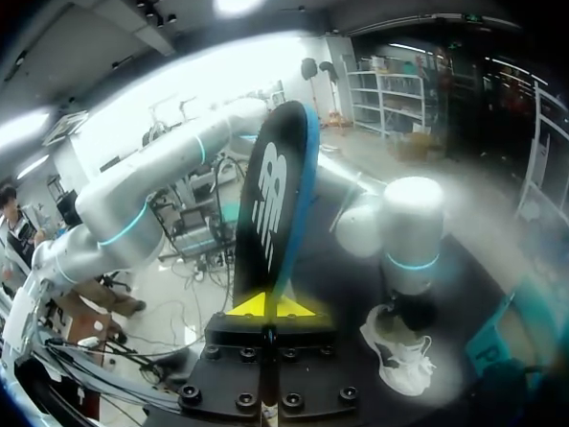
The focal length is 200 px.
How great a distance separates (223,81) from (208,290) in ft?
12.982

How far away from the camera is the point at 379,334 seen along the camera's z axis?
1.323 feet

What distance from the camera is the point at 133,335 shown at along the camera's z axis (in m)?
1.253

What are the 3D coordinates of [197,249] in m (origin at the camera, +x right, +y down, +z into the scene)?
(-0.884, 0.360, 1.913)

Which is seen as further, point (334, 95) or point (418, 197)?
point (334, 95)

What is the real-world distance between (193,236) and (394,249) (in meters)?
1.900

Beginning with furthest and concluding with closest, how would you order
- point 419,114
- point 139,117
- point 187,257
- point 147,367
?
point 139,117
point 419,114
point 187,257
point 147,367

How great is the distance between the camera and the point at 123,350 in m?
0.684

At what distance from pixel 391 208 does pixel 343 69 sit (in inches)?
212.93

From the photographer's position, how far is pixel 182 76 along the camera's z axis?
3067 millimetres

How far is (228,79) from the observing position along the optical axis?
3.451 m

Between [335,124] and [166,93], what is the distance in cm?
411.2

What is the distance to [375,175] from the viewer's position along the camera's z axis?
2702 mm

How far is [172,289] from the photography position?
1678 mm

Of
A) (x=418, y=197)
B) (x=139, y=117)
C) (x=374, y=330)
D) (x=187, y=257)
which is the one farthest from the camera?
(x=139, y=117)

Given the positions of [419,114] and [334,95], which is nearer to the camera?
[419,114]

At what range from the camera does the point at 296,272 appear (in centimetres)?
70.7

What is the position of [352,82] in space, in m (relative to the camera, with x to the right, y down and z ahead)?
(1.789, -3.401, 4.235)

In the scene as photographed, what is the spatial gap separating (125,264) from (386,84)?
4.421 metres

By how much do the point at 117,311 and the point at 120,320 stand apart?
24.2 centimetres

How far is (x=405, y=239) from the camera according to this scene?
0.806 ft

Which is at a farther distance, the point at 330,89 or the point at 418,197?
the point at 330,89

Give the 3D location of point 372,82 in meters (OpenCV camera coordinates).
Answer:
(2.124, -3.128, 3.749)
